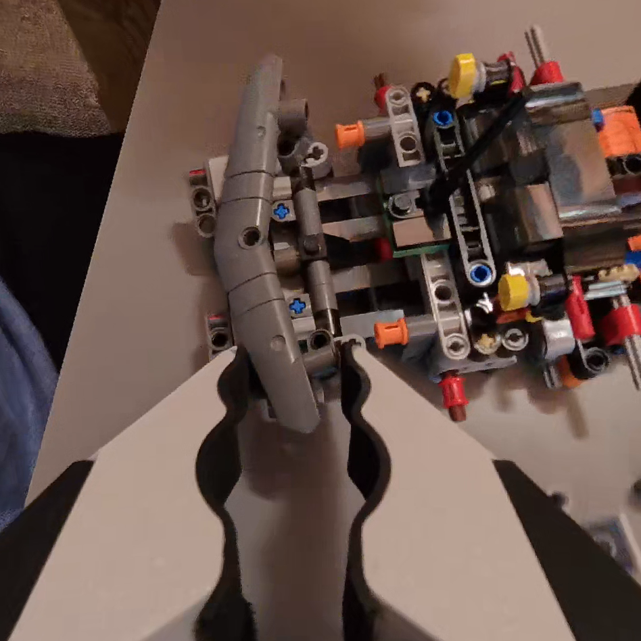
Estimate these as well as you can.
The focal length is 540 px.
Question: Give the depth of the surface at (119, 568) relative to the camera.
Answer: Somewhere near 68 millimeters.

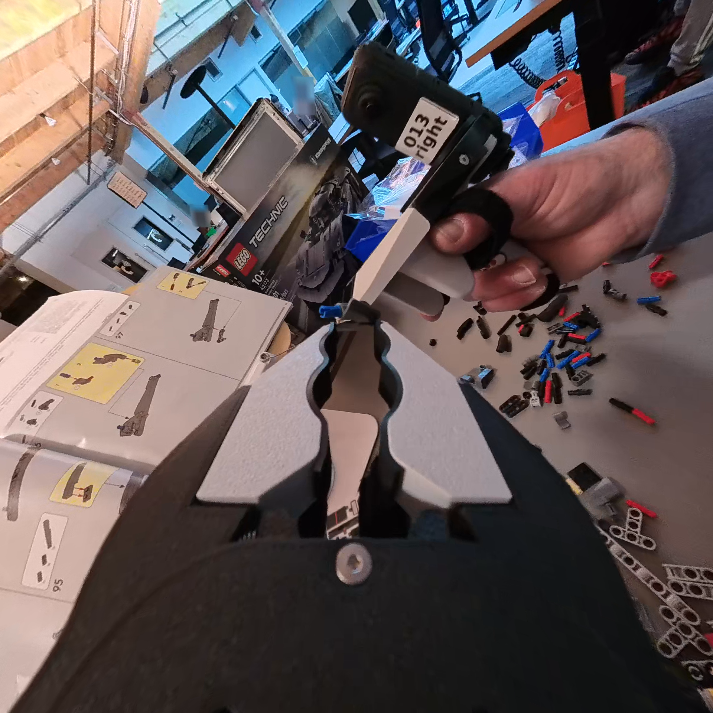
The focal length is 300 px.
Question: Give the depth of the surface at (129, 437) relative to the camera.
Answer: Somewhere near 288 millimeters.

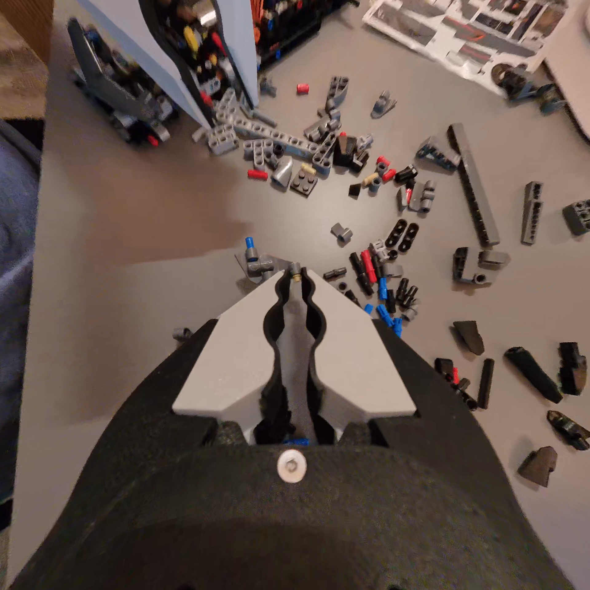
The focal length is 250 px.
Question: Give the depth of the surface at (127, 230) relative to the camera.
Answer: Somewhere near 187 millimeters.

